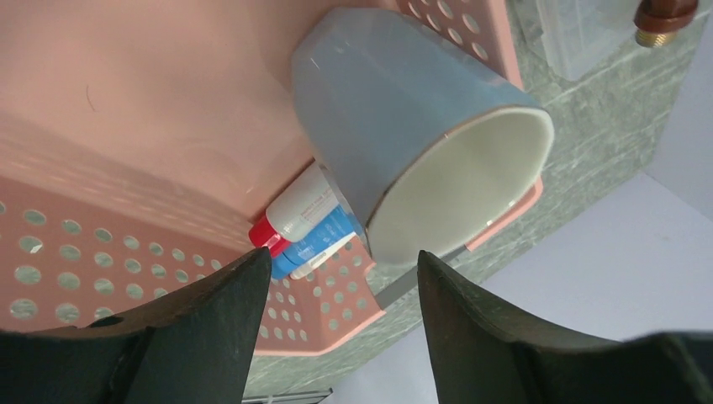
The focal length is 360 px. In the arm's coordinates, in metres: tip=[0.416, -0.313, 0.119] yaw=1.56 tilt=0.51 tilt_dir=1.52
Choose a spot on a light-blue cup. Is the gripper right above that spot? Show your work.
Light-blue cup: at (404, 126)
Going straight down, the gripper lands at: (262, 115)
Offset right in the image ≈ 0.024 m
Offset up in the image ≈ 0.052 m (as if seen from straight overhead; perspective puts the point's pixel below the landing spot)
Image right, in the arm's axes = (cos(yaw), sin(yaw)) = (cos(1.56), sin(1.56)) = (0.011, 1.000)
Image up, in the arm's axes = (-sin(yaw), cos(yaw)) = (-1.000, 0.011)
Move = offset right × image right + offset up × image up = 0.024 × (0.011, 1.000) + 0.052 × (-1.000, 0.011) = (-0.052, 0.025) m
Target = tip + move = (0.416, -0.313) + (-0.052, 0.025) = (0.364, -0.288) m
Distance to move = √((-0.052)² + 0.025²) = 0.058 m
Lined up (within 0.02 m)? 0.058 ≥ 0.02, so no
